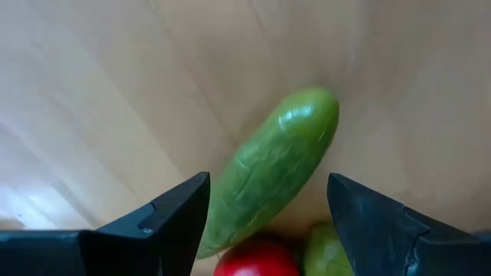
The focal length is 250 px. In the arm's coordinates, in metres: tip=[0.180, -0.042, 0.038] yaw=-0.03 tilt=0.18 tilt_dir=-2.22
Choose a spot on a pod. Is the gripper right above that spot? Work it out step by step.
Pod: at (272, 172)
Spot straight below the gripper: (271, 160)
Error right in the image ≈ 0.000 m
Error up in the image ≈ -0.006 m
Image right, in the arm's axes = (cos(yaw), sin(yaw)) = (cos(-0.03), sin(-0.03)) = (1.000, -0.030)
Image up, in the arm's axes = (-sin(yaw), cos(yaw)) = (0.030, 1.000)
Move = error right * image right + error up * image up = 0.000 * (1.000, -0.030) + (-0.006) * (0.030, 1.000) = (0.000, -0.006) m
New position = tip + move = (0.180, -0.042) + (0.000, -0.006) = (0.180, -0.048) m
Distance to move = sqrt(0.000^2 + (-0.006)^2) = 0.006 m
Lined up (within 0.02 m)? 0.006 < 0.02, so yes
